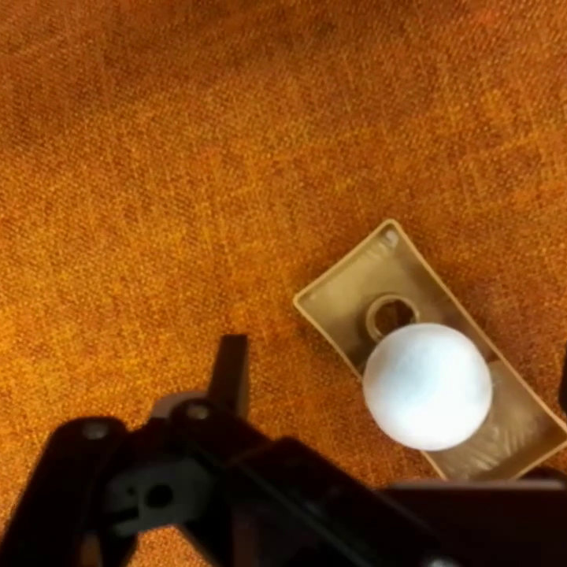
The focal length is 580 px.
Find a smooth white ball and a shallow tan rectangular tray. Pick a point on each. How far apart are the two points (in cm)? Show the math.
Smooth white ball: pixel (428, 387), depth ~ 15.9 cm
Shallow tan rectangular tray: pixel (506, 432), depth ~ 18.7 cm
Gap across the image ~ 3.7 cm
Depth gap = 18.7 - 15.9 = 2.8 cm
Total distance = sqrt(gap across the image**2 + depth gap**2) = sqrt(3.7**2 + 2.8**2) = 4.6 cm
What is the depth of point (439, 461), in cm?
19.1
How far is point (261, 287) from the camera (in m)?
0.196
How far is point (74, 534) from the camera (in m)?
0.083
